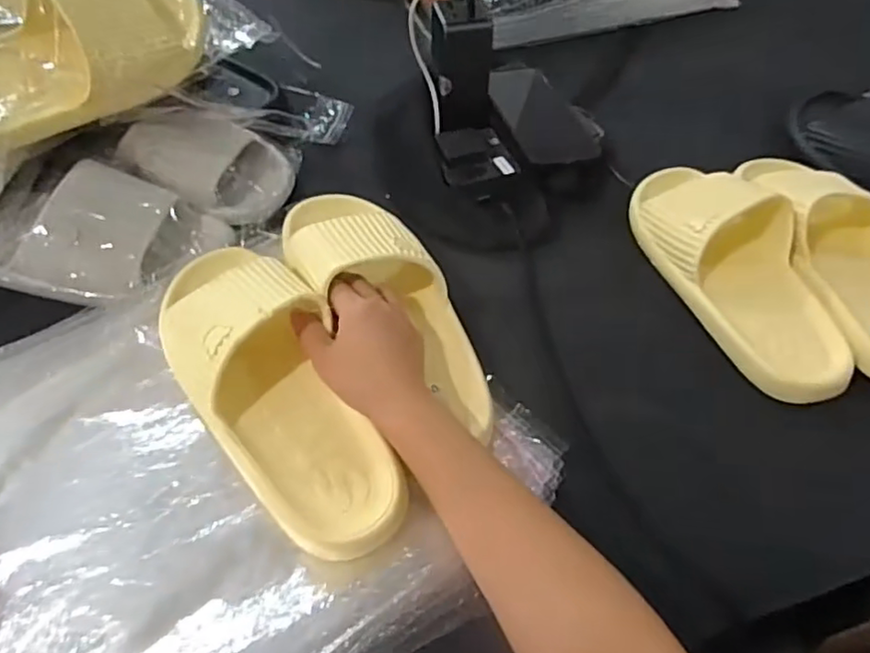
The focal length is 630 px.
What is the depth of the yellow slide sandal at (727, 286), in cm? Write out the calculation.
Endpoints: (663, 169), (843, 392)
Actual span ≈ 23.3 cm
Apparent span = √((843 − 663)² + (392 − 169)²) = 287 px
Depth = focal length × actual span ÷ apparent span = 630 × 23.3 ÷ 287 = 51.1 cm
